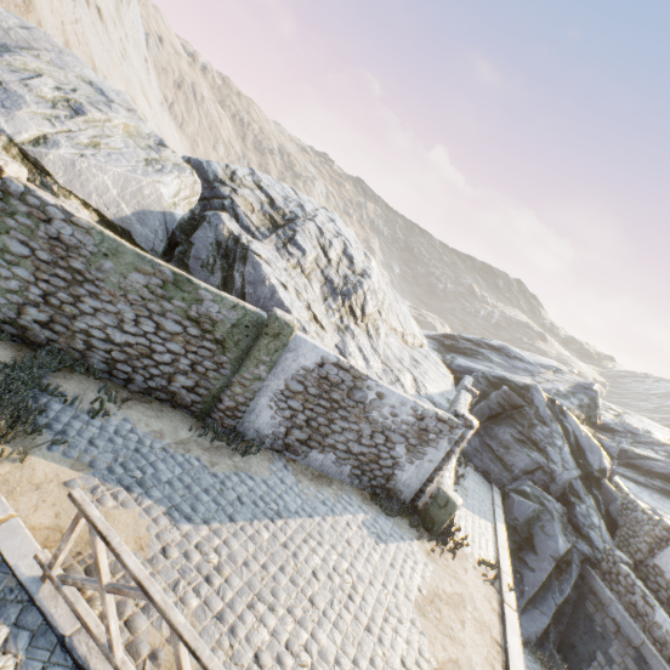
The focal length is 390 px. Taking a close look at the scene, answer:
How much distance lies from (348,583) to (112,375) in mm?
6654

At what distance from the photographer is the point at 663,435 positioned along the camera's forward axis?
27.0 meters

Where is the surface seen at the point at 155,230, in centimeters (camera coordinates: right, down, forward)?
(-518, -305, 1109)

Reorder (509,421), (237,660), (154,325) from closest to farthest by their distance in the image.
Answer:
(237,660) → (154,325) → (509,421)

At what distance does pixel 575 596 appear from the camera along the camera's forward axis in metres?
15.6

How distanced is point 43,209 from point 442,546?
40.5 ft

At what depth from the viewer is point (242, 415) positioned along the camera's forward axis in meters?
9.50

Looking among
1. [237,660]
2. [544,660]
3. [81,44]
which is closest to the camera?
[237,660]

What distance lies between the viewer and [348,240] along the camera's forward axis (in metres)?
20.6

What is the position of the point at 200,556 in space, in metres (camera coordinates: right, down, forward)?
(-2.15, 3.53, 6.32)

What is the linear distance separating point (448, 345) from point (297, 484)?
75.8ft

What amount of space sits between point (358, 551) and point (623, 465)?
22.5 m

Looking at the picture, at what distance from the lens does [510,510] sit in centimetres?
1621

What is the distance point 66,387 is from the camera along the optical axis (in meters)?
7.82

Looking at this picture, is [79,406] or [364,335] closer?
[79,406]

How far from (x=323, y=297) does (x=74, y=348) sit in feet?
30.4

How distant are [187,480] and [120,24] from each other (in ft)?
230

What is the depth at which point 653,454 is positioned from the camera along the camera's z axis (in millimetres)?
23964

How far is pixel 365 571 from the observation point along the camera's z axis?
8.23 metres

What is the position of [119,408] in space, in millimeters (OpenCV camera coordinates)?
(-4464, 1503, 8063)

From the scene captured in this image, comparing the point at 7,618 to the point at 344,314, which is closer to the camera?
the point at 7,618

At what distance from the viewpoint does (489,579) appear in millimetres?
10466

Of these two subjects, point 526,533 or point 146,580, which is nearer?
point 146,580
